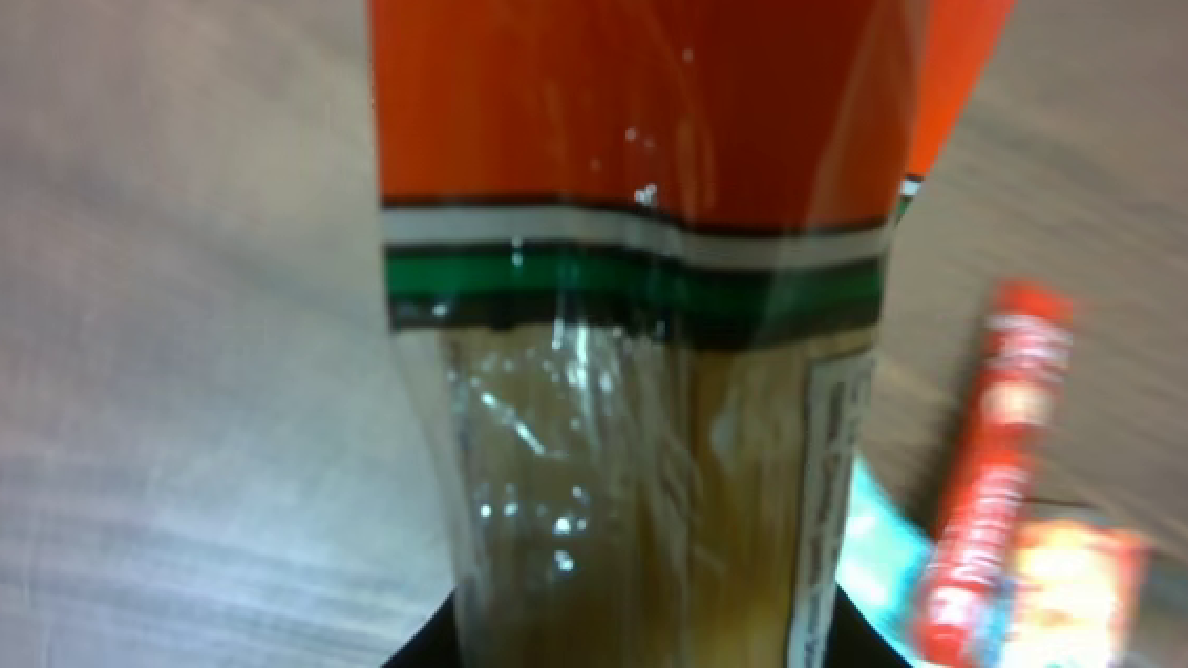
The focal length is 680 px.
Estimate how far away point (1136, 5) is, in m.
0.28
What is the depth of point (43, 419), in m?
0.23
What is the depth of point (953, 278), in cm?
28.2
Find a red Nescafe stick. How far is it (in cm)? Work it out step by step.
Location: (1016, 387)
Edge pixels: (955, 467), (1028, 486)
Size in the image = sqrt((1028 - 955)**2 + (486 - 467)**2) = 75 px
Actual size ~ 3.2 cm
Distance = focal length * actual size / size in the image = 680 * 3.2 / 75 = 29.0 cm
